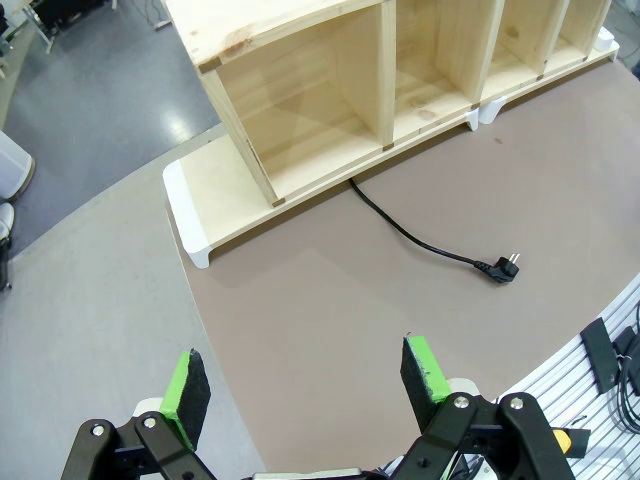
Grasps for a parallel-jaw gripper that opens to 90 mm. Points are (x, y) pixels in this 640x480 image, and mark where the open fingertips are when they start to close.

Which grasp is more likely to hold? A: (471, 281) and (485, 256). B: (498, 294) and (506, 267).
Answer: A

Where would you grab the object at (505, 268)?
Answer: [[457, 274], [486, 258]]

